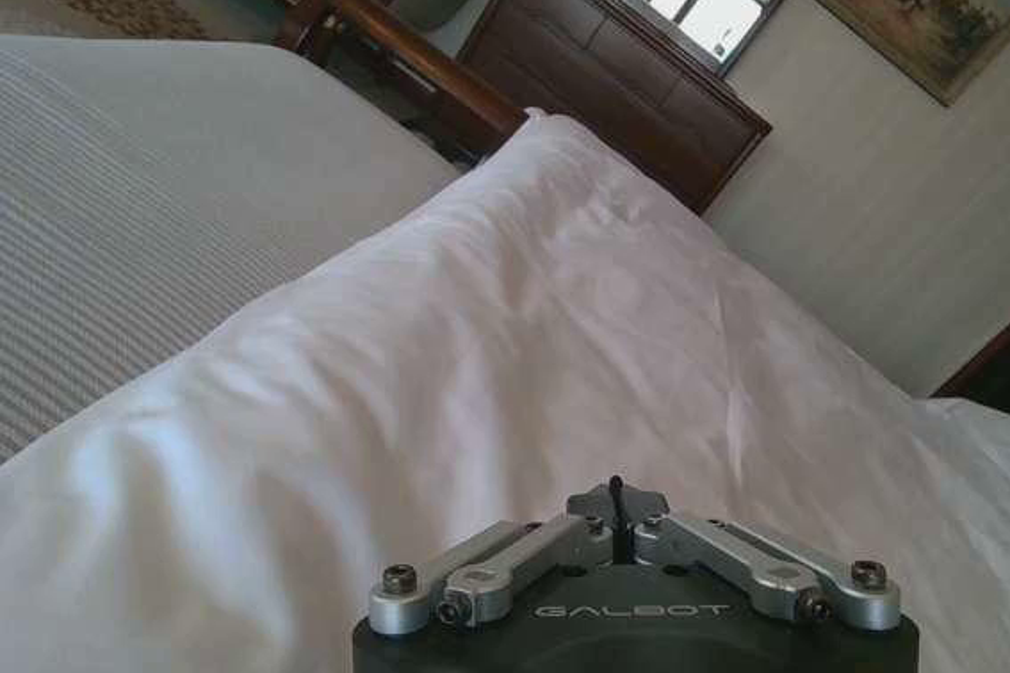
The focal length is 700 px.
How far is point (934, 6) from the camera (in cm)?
289.9
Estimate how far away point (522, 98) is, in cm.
276.8
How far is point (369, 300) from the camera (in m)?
0.411
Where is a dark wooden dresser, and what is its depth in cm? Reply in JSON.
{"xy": [560, 45], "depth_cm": 267.3}
